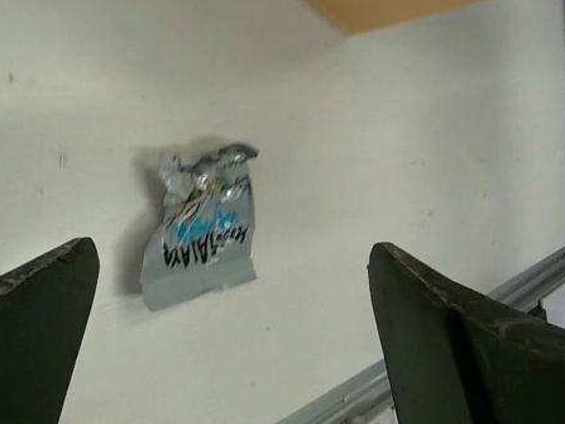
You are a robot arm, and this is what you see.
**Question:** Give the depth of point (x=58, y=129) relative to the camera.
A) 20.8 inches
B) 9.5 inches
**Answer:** B

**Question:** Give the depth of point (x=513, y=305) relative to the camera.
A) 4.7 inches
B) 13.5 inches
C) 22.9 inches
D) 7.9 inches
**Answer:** C

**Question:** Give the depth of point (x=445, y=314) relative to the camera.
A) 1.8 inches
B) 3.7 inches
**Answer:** B

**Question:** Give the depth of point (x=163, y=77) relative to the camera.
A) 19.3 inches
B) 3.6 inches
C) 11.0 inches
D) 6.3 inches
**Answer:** C

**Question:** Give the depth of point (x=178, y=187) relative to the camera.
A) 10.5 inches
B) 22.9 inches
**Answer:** A

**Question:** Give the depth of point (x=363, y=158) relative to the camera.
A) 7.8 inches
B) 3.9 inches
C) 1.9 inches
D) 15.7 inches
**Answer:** D

